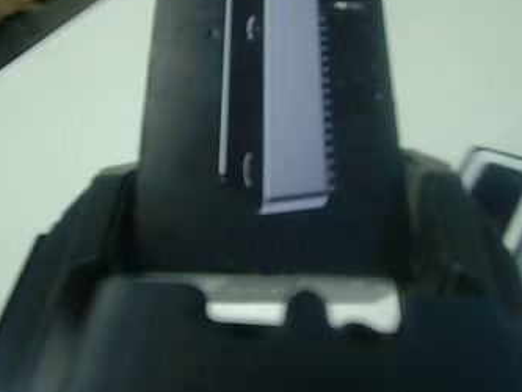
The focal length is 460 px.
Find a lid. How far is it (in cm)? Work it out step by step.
Pixel: (273, 61)
Opposite edges: (149, 68), (390, 78)
Size in pixels = sqrt((390 - 149)**2 + (78 - 68)**2) = 241 px
Physical size ~ 5.4 cm
Distance = focal length * physical size / size in pixels = 460 * 5.4 / 241 = 10.3 cm
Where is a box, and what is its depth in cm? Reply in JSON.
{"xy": [507, 188], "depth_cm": 26.8}
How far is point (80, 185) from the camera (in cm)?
38.9
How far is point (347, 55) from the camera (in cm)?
10.6
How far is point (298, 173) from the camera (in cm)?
9.6
